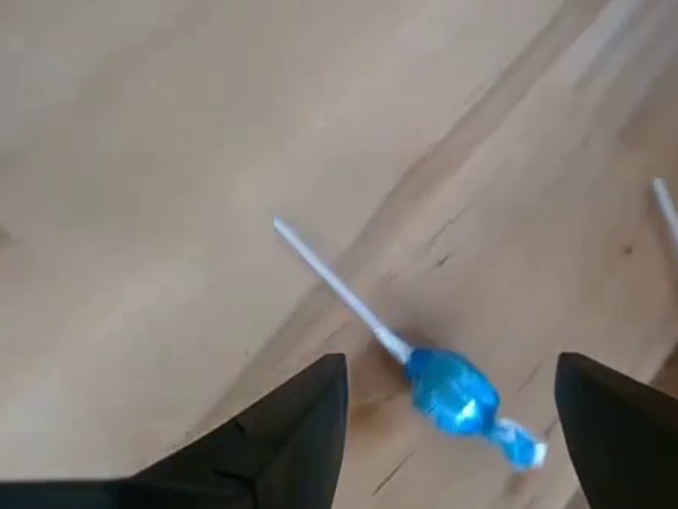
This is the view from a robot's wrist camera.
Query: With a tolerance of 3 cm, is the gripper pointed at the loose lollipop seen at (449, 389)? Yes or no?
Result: Yes.
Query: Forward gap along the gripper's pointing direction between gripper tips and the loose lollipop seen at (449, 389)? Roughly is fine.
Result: 0.02 m.
